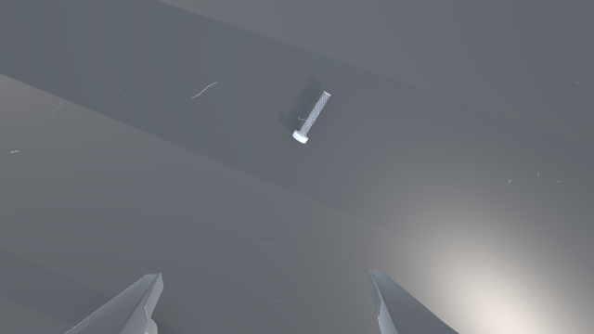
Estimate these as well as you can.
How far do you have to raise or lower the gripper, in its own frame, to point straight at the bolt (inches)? I'd say 1.1 inches up.
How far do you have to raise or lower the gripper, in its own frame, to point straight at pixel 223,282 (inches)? I'd say 4.6 inches down.
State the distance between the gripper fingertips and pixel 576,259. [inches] It's 13.7 inches.
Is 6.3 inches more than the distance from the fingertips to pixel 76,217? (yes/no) No.
